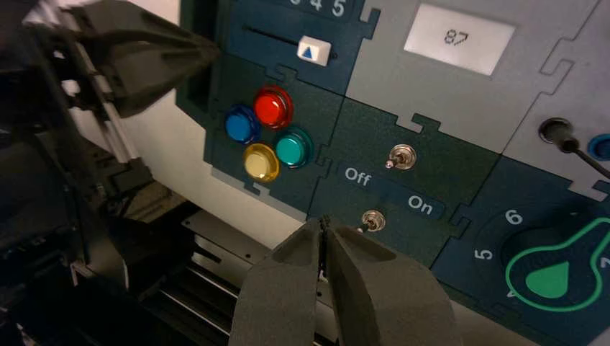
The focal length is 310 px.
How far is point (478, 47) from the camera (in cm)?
16.6
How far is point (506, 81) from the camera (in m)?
0.165
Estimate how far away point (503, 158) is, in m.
0.178
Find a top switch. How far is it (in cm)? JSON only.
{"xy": [401, 158], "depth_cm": 20.3}
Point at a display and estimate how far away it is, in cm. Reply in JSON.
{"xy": [458, 37], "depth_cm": 16.8}
